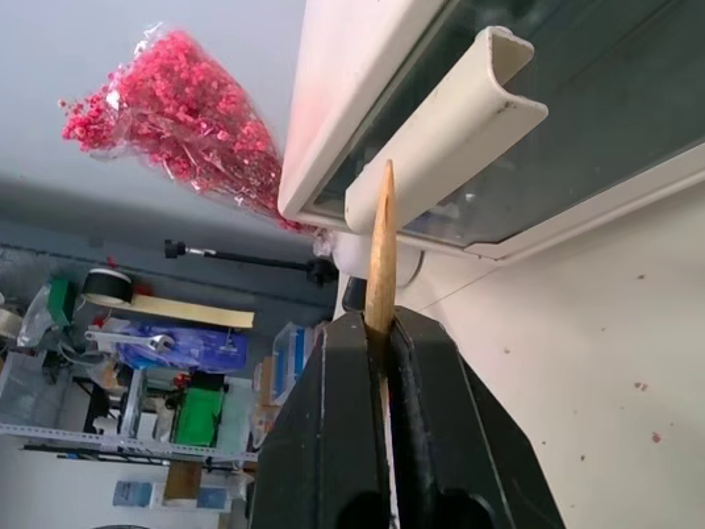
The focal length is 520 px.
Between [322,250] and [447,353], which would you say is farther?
[322,250]

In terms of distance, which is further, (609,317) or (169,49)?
(169,49)

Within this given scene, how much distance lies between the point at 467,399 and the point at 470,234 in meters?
0.298

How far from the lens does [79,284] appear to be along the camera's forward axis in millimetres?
1072

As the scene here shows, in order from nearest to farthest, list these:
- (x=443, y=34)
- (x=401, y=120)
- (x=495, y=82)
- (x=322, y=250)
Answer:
1. (x=495, y=82)
2. (x=443, y=34)
3. (x=401, y=120)
4. (x=322, y=250)

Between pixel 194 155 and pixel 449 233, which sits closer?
pixel 449 233

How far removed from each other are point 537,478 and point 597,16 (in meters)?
0.170

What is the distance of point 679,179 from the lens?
254 millimetres

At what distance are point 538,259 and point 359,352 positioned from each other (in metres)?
0.351

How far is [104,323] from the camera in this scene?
45.68 inches

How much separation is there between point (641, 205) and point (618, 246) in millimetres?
41

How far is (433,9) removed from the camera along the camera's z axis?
169 millimetres

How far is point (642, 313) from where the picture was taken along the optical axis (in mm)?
291

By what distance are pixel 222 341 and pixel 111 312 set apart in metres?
0.262

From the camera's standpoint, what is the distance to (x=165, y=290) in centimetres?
105.7

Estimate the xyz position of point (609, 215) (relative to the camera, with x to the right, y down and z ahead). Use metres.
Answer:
(0.148, -0.028, 0.301)

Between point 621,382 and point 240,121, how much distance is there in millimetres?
368

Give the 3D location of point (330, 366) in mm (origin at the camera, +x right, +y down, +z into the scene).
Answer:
(-3, 14, 73)

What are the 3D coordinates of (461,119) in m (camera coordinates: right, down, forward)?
(0.033, -0.045, 0.161)

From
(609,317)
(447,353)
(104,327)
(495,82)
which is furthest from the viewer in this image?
(104,327)

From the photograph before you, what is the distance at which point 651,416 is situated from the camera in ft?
0.884

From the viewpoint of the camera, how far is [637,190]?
270mm

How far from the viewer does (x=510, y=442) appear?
0.064m
